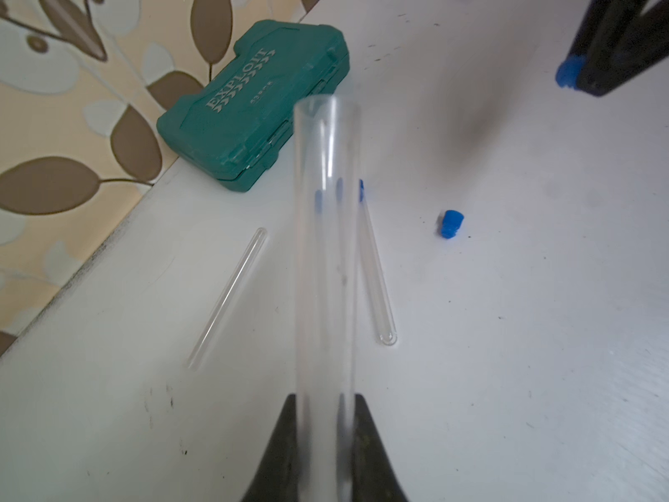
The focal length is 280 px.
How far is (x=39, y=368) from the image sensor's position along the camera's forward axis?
32.7cm

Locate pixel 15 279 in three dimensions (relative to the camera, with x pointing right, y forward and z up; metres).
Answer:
(-0.434, 0.365, -0.036)

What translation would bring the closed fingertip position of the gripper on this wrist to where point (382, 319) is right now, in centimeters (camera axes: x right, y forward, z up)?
(4.3, 14.3, -0.4)

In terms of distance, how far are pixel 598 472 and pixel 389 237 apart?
196 mm

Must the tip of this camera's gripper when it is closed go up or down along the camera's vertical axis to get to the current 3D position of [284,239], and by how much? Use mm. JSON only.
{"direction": "up", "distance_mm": 62}

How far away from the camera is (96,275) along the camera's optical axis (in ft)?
1.217

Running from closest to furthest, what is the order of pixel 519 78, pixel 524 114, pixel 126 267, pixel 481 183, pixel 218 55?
pixel 481 183 → pixel 524 114 → pixel 519 78 → pixel 126 267 → pixel 218 55

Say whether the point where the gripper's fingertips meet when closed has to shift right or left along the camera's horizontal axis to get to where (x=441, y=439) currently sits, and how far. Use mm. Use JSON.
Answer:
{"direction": "right", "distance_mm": 76}

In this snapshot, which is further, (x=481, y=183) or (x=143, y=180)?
(x=143, y=180)

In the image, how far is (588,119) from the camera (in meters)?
0.267

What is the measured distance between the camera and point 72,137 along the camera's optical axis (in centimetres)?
35.9

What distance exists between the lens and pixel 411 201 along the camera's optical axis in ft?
0.924

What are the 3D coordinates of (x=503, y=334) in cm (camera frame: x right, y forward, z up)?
(12.4, 21.0, -5.7)

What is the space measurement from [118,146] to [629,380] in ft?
1.939

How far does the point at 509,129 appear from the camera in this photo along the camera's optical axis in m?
0.286

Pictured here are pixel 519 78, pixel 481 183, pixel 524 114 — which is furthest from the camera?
pixel 519 78

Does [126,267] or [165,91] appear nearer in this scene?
[126,267]

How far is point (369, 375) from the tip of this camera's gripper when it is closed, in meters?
0.138

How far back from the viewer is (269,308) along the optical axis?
0.275m

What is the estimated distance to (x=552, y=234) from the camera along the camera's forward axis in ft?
0.758

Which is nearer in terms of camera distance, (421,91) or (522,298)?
(522,298)

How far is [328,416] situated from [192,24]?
54.0 cm

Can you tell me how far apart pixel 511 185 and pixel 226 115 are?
0.327 meters

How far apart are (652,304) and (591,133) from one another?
0.489ft

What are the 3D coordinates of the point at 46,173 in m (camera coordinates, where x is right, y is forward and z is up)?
(-0.376, 0.352, 0.094)

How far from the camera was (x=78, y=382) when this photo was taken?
0.301 m

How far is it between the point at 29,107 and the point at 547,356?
571 mm
